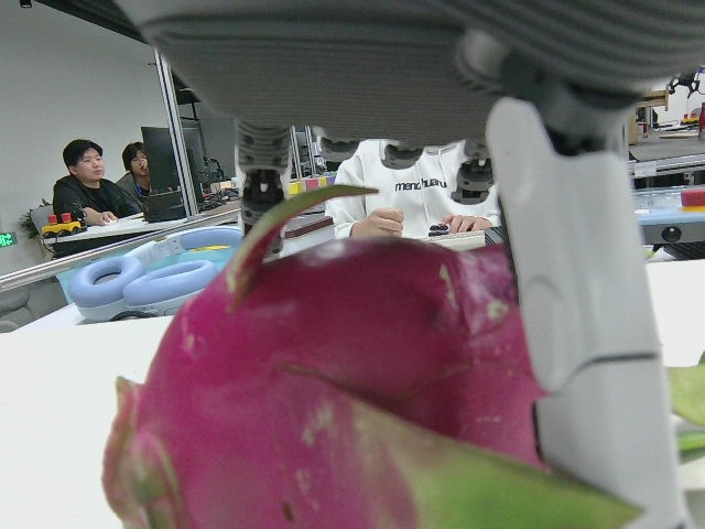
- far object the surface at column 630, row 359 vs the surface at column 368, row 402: The surface at column 368, row 402
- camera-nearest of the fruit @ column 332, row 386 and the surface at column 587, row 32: The surface at column 587, row 32
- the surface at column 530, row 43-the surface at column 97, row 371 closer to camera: The surface at column 530, row 43
